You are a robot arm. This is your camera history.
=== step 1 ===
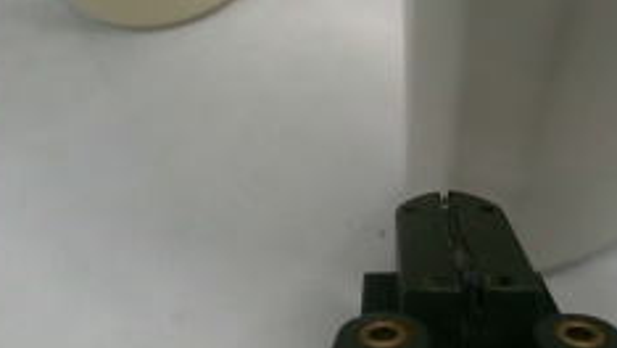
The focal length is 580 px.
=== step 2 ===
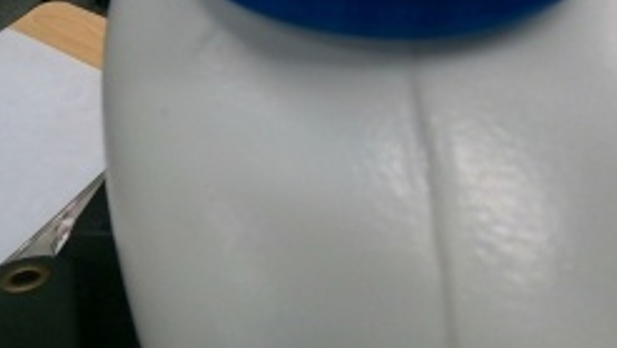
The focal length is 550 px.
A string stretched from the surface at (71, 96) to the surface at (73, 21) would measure 0.13 m.
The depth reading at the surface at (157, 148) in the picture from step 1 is 0.19 m.
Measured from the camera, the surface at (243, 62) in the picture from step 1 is 0.20 m away.
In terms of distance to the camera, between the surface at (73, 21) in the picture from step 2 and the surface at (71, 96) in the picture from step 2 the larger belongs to the surface at (73, 21) in the picture from step 2.
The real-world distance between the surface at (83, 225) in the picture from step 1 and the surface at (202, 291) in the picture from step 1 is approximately 0.04 m.
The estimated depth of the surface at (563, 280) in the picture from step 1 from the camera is 0.14 m.
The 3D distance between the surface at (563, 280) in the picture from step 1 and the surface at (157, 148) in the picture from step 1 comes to 0.13 m.
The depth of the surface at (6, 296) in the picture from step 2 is 0.07 m.
